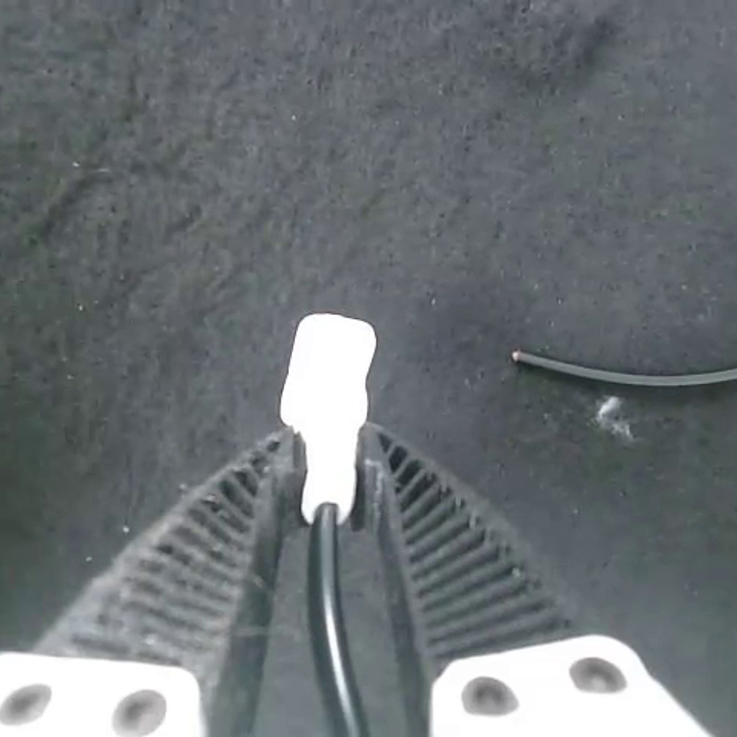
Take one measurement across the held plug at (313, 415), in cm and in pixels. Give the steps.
Real size ≈ 1.7 cm
Opposite edges: (279, 411), (365, 422)
Size in the image = √((365 - 279)² + (422 - 411)²) = 87 px
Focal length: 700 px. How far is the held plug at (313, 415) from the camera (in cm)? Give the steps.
Depth = focal length · real size / size in the image = 700 · 1.7 / 87 = 13.7 cm
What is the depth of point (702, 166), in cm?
18.4
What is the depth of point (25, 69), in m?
0.18
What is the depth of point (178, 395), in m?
0.18
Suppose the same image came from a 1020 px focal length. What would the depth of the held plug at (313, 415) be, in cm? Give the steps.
Depth = focal length · real size / size in the image = 1020 · 1.7 / 87 = 19.9 cm
